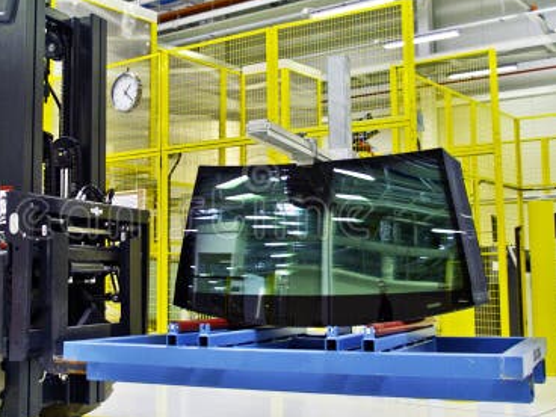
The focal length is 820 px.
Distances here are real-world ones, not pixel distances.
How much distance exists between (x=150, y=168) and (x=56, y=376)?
6191 millimetres

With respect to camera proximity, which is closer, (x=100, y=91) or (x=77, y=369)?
(x=77, y=369)

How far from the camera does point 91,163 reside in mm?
4877

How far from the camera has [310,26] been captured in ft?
35.1

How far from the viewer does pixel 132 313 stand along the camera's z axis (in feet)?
15.2

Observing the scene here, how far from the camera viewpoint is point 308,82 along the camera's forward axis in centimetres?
1223

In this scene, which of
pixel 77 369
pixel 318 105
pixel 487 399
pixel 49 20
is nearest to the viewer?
pixel 487 399

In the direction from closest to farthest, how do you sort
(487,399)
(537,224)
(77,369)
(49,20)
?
(487,399)
(77,369)
(49,20)
(537,224)

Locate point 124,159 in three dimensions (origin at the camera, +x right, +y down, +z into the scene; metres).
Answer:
(-1.91, -0.61, 10.07)

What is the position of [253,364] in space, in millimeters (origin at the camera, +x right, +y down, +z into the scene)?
(-106, 642, 3402)

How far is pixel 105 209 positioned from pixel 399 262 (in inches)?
64.7

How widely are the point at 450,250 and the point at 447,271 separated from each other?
93 mm

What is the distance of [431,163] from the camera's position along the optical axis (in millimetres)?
3861

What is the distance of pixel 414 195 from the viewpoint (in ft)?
12.6

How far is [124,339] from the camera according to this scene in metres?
3.91

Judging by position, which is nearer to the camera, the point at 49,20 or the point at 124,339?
the point at 124,339

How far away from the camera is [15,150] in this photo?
418cm

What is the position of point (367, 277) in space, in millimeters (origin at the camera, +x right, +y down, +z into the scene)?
(400, 312, 3837)

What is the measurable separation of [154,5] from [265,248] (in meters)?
16.0

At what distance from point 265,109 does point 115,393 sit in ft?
18.3

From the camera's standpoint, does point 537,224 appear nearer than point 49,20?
No

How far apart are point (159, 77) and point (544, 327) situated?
5.03 meters

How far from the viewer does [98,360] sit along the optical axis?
3.64 meters
